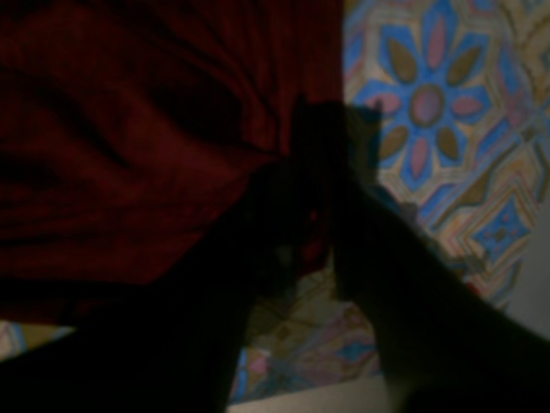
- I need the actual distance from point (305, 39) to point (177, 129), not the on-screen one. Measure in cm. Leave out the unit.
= 5.0
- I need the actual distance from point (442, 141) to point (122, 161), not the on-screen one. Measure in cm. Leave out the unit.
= 12.7
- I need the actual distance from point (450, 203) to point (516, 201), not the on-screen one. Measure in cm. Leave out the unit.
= 4.3
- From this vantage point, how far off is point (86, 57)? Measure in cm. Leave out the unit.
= 9.7
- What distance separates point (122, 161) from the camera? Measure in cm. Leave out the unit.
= 10.6
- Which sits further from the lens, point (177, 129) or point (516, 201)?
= point (516, 201)
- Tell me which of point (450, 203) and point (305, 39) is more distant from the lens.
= point (450, 203)
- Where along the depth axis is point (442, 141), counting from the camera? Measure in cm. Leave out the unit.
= 13.4
